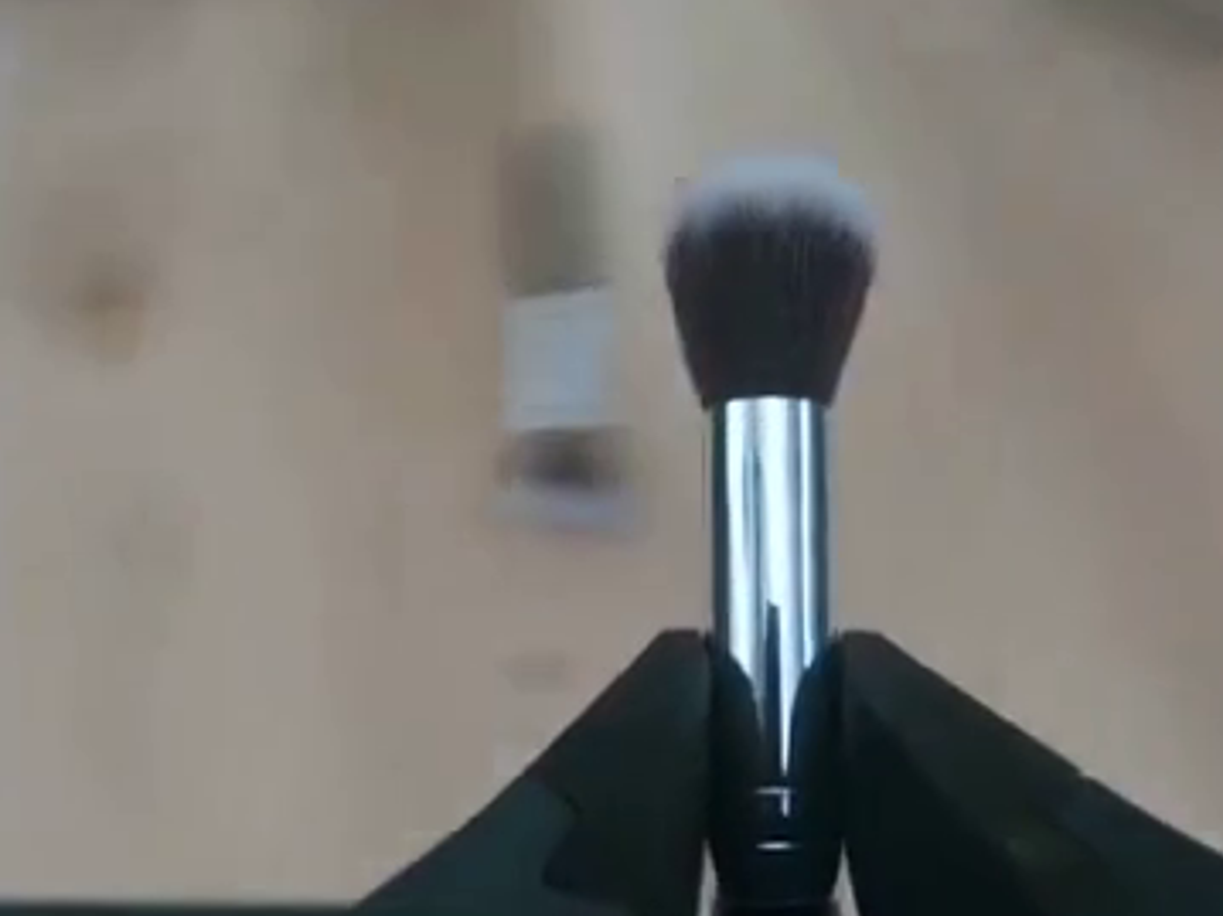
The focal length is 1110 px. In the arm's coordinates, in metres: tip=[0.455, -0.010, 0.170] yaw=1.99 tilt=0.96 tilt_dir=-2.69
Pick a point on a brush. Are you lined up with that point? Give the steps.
Brush: at (771, 417)
Going straight down, the gripper lands at: (774, 705)
Error right in the image ≈ 0.000 m
Error up in the image ≈ 0.017 m
Image right, in the arm's axes = (cos(yaw), sin(yaw)) = (cos(1.99), sin(1.99)) = (-0.407, 0.913)
Image up, in the arm's axes = (-sin(yaw), cos(yaw)) = (-0.913, -0.407)
Move = error right × image right + error up × image up = 0.000 × (-0.407, 0.913) + 0.017 × (-0.913, -0.407) = (-0.016, -0.007) m
Target = tip + move = (0.455, -0.010) + (-0.016, -0.007) = (0.439, -0.017) m
Length of the move = √((-0.016)² + (-0.007)²) = 0.017 m
Lined up (within 0.02 m)? 0.017 < 0.02, so yes
